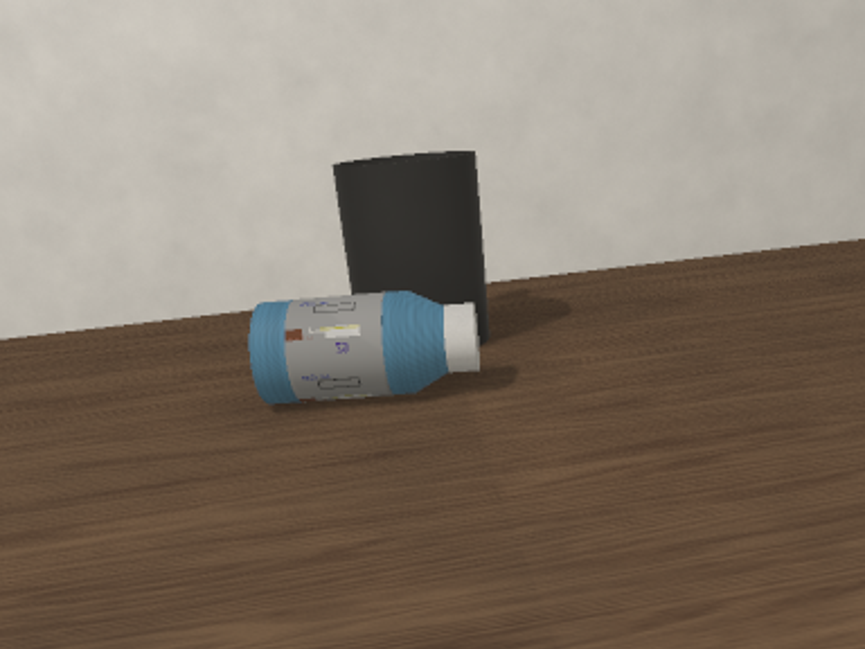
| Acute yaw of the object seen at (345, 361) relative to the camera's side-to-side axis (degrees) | 5° |
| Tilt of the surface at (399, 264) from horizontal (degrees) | 89° |
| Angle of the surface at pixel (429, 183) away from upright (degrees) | 0° |
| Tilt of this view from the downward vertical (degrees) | 75° |
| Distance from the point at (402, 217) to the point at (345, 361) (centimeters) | 8.5 centimeters |
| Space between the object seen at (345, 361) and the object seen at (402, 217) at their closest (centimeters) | 2.0 centimeters |
